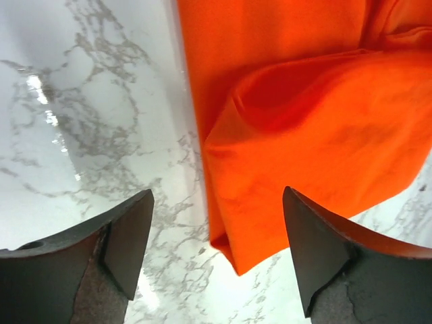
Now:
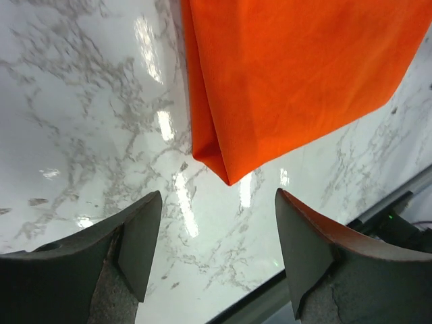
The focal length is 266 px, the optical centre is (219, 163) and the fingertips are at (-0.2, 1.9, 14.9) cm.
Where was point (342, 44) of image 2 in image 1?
[348, 151]
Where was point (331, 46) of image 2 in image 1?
[337, 154]
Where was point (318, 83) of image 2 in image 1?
[325, 184]
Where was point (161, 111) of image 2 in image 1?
[183, 212]
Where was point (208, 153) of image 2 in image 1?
[222, 242]
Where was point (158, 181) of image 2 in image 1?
[178, 263]
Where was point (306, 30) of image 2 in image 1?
[310, 146]
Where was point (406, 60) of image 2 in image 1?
[423, 152]
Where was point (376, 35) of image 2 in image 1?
[384, 139]
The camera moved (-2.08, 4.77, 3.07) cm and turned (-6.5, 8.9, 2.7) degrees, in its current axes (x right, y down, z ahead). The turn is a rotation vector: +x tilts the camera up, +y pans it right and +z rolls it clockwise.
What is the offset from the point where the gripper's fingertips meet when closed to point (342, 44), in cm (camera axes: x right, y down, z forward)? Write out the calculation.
Match in image 1: (348, 151)
Lens distortion: small
With the camera's turn undone = (348, 151) rotated by (6.5, -8.9, -2.7) degrees = (300, 117)
Disparity in y = 117 - 44 = 73 px
Pixels from centre = 117 - 163 = -46 px
Depth = (focal length * move down - pixels from centre * move ahead) / disparity = (266 * 4.77 - (-46) * 3.07) / 73 = (1268.82 - (-141.22)) / 73 = 1410.04 / 73 = 19.3 cm
Right of the camera = (x - centre x) * depth / focal length = (342 - 219) * 19.3 / 266 = 8.9 cm
Down from the camera = (y - centre y) * depth / focal length = (44 - 163) * 19.3 / 266 = -8.6 cm
From the fingertips = (right, down, depth) - fingertips = (8.9, -8.6, 19.3) - (-0.2, 1.9, 14.9) = (9.1, -10.5, 4.4) cm
If I closed now, would that point be between the fingertips? no
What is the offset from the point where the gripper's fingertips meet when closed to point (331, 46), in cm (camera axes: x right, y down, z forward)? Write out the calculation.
Match in image 1: (337, 154)
Lens distortion: small
With the camera's turn undone = (337, 154) rotated by (6.5, -8.9, -2.7) degrees = (290, 120)
Disparity in y = 120 - 46 = 74 px
Pixels from centre = 120 - 163 = -43 px
Depth = (focal length * move down - pixels from centre * move ahead) / disparity = (266 * 4.77 - (-43) * 3.07) / 74 = (1268.82 - (-132.01)) / 74 = 1400.83 / 74 = 18.9 cm
Right of the camera ~ 8.1 cm
Down from the camera ~ -8.4 cm
From the fingertips = (right, down, depth) - fingertips = (8.1, -8.4, 18.9) - (-0.2, 1.9, 14.9) = (8.3, -10.3, 4.0) cm
If I closed now, would that point be between the fingertips? no
